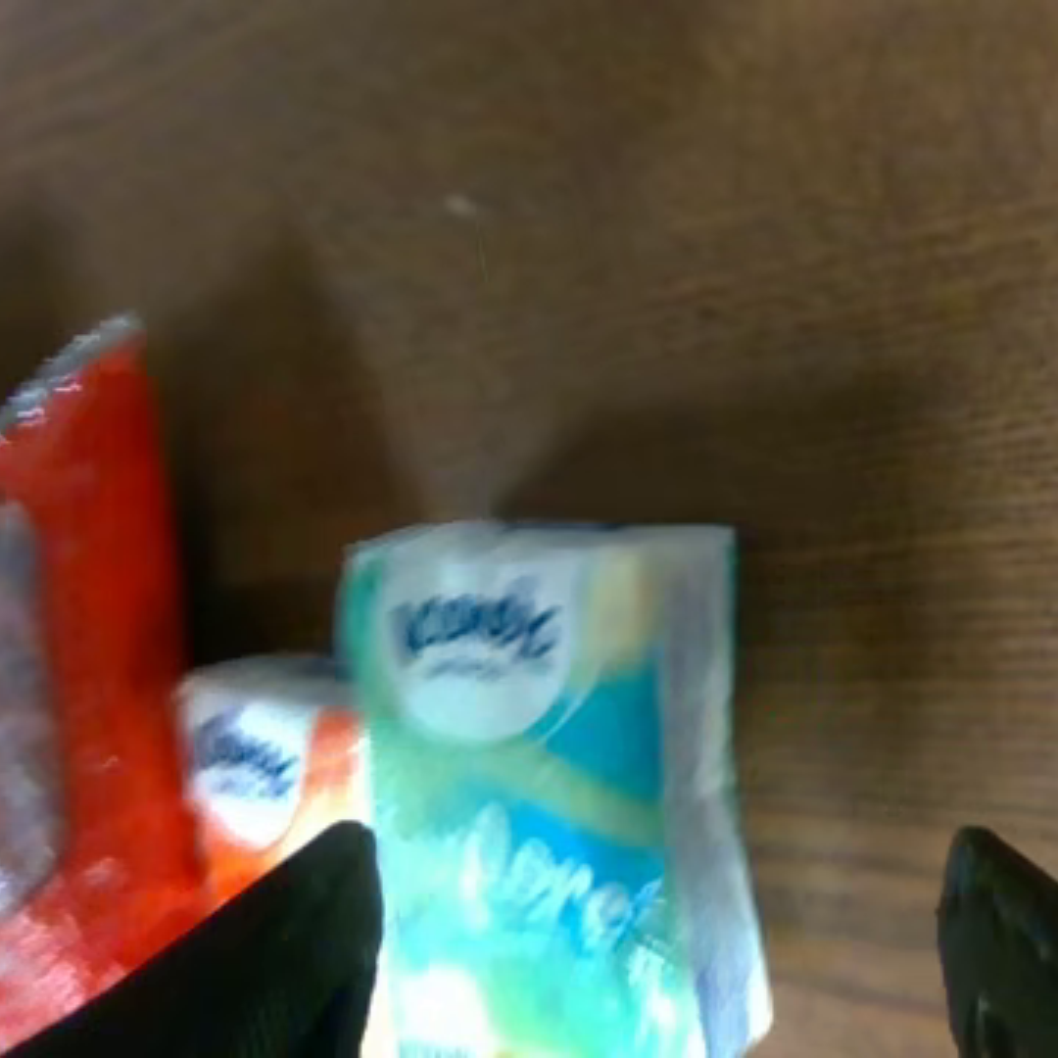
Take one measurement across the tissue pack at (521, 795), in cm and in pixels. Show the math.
Actual span: about 4.9 cm
Endpoints: (372, 807), (732, 779)
Span in pixels = sqrt((732 - 372)^2 + (807 - 779)^2) = 361 px
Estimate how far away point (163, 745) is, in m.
0.162
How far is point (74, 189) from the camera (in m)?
0.200
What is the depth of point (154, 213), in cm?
18.8
